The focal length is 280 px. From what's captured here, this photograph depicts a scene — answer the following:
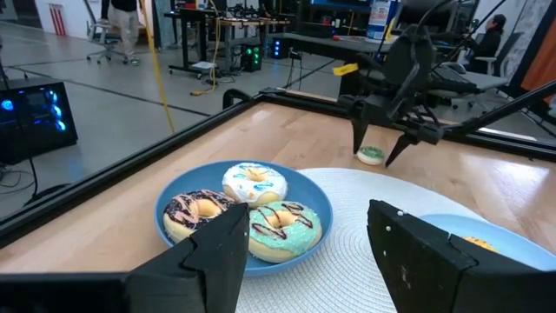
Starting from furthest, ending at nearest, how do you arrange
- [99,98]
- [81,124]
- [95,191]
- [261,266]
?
[99,98]
[81,124]
[95,191]
[261,266]

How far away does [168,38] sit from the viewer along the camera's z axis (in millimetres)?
5468

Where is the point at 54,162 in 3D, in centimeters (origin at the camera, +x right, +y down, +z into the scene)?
(-175.4, 2.2, 215.9)

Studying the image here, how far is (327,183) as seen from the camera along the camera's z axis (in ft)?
1.473

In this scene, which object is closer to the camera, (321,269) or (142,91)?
(321,269)

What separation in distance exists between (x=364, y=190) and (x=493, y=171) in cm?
31.0

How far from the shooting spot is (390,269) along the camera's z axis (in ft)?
0.287

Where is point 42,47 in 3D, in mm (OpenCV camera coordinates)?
(-4262, -2002, 4980)

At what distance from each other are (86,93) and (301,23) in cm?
353.2

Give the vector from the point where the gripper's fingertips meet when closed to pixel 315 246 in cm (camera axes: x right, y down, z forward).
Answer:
(2.5, 6.8, 17.3)

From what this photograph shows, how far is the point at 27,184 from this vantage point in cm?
188.9

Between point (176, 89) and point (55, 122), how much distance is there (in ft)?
6.336

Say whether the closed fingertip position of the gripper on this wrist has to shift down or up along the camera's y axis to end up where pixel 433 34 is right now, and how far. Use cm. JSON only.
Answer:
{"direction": "up", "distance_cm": 19.4}

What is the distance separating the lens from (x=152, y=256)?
11.47 inches

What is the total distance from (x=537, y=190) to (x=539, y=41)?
5644mm

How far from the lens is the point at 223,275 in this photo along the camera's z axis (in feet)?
0.241

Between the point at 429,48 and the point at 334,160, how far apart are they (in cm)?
23.8

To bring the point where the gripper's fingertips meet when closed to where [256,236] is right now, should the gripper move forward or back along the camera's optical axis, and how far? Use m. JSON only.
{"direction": "forward", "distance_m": 0.172}

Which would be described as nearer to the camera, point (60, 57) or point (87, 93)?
point (87, 93)

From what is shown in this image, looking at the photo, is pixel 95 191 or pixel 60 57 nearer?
pixel 95 191

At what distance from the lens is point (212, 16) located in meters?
4.524

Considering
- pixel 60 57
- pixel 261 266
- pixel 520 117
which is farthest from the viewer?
pixel 60 57

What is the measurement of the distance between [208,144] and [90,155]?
2.260m

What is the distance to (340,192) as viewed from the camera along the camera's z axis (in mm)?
432

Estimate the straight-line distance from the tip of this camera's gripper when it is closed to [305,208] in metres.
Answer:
0.211

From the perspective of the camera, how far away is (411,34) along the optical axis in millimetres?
364

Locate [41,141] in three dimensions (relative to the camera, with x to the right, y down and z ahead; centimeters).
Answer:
(-200.6, -15.1, 233.3)
